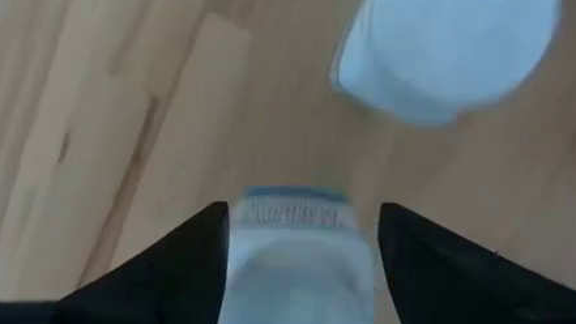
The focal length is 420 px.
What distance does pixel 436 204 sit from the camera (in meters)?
0.184

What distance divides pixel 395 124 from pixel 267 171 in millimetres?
58

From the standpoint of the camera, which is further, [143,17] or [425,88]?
[143,17]

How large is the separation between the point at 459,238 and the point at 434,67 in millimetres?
36

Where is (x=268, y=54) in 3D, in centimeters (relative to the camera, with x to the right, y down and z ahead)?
(-1.0, -5.5, 21.7)

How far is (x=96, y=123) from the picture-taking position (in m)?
0.227

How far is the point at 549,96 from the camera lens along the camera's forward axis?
0.575 ft

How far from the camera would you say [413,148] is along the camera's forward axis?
7.09 inches

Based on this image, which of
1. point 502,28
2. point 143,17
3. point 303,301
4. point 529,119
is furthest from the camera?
point 143,17

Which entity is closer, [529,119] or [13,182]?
[529,119]

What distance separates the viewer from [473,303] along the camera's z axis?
69 mm

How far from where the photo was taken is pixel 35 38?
219mm

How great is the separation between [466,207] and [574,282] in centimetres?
5.9

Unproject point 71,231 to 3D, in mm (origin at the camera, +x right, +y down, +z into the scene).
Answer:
(-125, 40, 239)

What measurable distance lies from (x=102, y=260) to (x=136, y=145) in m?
0.072

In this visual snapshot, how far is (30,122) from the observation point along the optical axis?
0.228 meters

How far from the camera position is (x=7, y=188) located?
235mm

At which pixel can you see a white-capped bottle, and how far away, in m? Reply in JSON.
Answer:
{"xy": [295, 305], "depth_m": 0.113}
